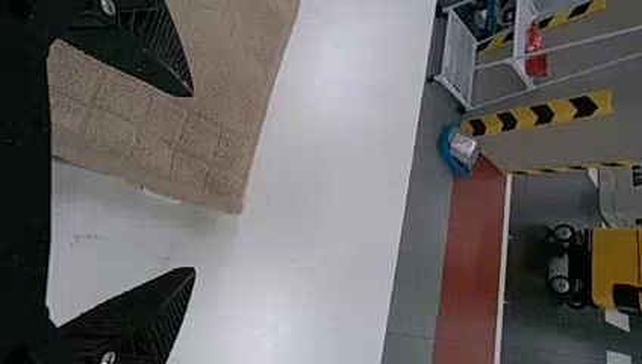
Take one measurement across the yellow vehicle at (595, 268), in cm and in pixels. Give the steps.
Actual size ≈ 70.7 cm
Opposite edges: (594, 305), (598, 230)
Size in the image = √((598 - 594)² + (305 - 230)²) = 75 px
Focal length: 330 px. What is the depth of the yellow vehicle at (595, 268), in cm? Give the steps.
Depth = focal length × actual size / size in the image = 330 × 70.7 / 75 = 311.1 cm
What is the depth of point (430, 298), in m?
1.874
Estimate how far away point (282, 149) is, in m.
0.316
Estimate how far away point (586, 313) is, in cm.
417.1
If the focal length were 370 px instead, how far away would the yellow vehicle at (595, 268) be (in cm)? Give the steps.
Depth = focal length × actual size / size in the image = 370 × 70.7 / 75 = 348.8 cm
